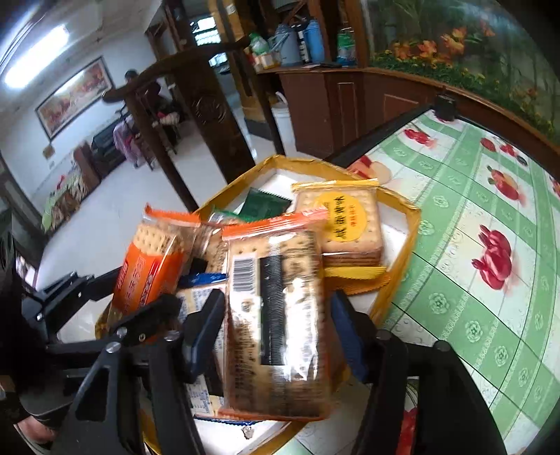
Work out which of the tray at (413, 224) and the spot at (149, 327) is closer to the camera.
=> The spot at (149, 327)
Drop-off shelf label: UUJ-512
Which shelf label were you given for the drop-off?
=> The drop-off shelf label is UUJ-512.
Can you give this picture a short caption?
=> A black robotic gripper reaches for a packaged item in a container on a table with a green and white floral cover.
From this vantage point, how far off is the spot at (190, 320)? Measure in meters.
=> 0.086 m
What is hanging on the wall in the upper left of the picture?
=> A framed picture
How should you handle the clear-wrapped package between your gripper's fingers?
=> I should grip it gently by its sides and lift it slowly, so the wrapper doesn't tear and the contents aren't crushed.
